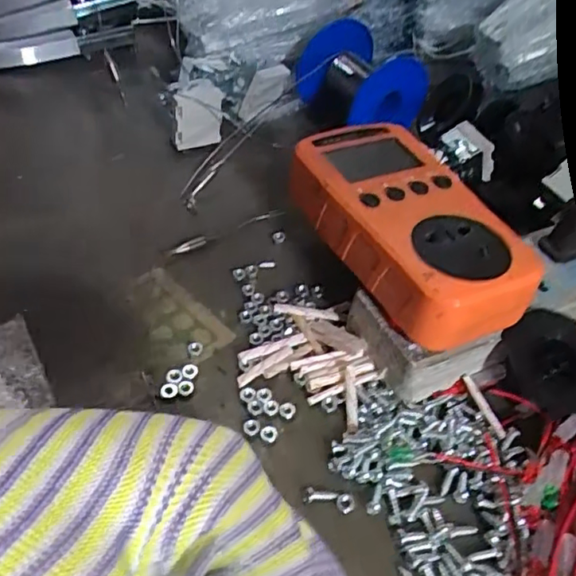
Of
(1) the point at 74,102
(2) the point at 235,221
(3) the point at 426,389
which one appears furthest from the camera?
(1) the point at 74,102

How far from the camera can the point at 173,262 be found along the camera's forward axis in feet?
1.049

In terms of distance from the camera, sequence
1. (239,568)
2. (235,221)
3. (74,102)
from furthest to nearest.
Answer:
(74,102)
(235,221)
(239,568)

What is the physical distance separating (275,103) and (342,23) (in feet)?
0.226

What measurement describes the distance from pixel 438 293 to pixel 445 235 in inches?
1.56

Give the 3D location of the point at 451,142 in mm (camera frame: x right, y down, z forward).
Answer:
(103, -92, 376)

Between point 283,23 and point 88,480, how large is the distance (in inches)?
14.81

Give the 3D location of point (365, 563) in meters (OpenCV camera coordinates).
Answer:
(0.029, 0.104, 0.225)

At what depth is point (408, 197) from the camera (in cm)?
27.4

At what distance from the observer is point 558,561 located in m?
0.223

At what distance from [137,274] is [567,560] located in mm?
229

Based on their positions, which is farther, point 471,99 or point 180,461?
point 471,99

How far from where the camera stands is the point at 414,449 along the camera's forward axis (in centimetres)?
25.5

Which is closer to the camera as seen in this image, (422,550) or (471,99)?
(422,550)

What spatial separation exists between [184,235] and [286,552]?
22.5 centimetres

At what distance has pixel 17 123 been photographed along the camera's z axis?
38.8 centimetres

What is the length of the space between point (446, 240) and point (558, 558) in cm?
13.1

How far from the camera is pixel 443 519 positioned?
23.8 centimetres

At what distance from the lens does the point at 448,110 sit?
0.431 meters

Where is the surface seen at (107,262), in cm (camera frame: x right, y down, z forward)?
(-9.3, -1.3, 30.7)

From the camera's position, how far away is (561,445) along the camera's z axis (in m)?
0.256

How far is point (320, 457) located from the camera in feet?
0.828

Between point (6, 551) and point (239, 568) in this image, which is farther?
point (239, 568)
